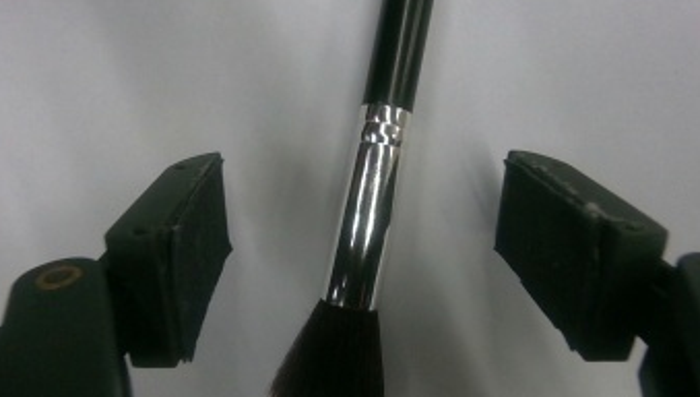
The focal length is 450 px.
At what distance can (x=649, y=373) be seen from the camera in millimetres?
68

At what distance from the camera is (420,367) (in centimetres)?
11.4

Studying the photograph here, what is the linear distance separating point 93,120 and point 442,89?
0.09m

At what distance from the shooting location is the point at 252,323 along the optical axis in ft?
0.38

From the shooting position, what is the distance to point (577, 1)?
0.11m

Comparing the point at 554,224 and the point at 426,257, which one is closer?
the point at 554,224

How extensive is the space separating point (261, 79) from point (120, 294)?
0.221ft

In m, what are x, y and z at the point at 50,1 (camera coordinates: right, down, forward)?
(-0.081, -0.053, 0.117)

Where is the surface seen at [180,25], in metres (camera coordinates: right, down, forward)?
(-0.045, -0.045, 0.116)

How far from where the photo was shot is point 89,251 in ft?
0.38

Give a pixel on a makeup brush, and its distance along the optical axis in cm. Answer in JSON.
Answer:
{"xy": [380, 187], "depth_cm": 10.3}

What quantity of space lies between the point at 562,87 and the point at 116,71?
4.52 inches

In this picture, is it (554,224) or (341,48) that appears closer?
(554,224)

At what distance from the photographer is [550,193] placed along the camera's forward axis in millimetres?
80

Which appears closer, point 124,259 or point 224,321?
point 124,259

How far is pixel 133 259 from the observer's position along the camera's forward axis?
0.07 meters

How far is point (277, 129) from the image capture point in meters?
0.12
